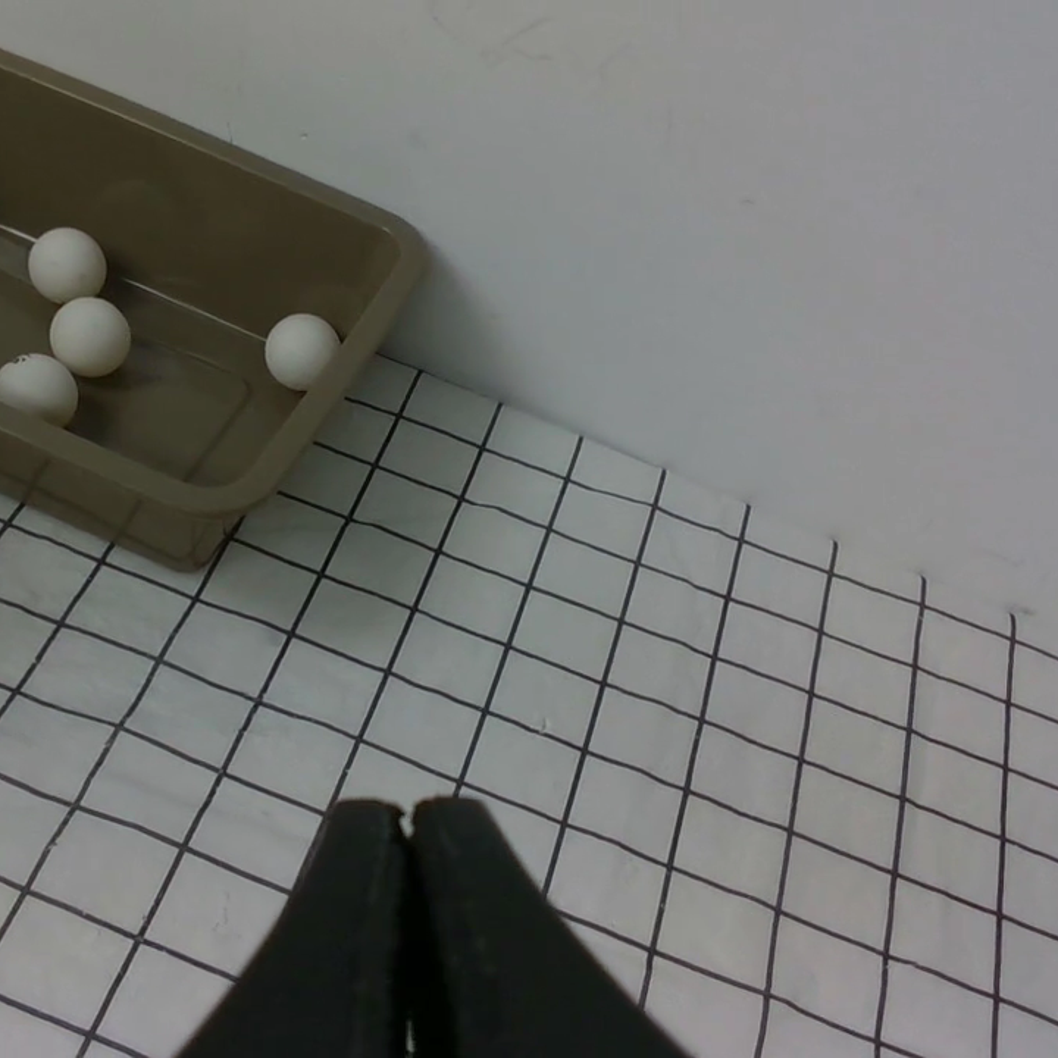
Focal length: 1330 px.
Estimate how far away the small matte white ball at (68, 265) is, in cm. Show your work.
Actual size ≈ 4.1 cm
Edge pixels: (28, 265), (106, 265)
Apparent size = 106 − 28 = 78 px
Depth = focal length × actual size / apparent size = 1330 × 4.1 / 78 = 69.9 cm
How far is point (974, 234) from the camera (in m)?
0.56
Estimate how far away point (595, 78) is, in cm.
58.3
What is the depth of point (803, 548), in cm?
70.1
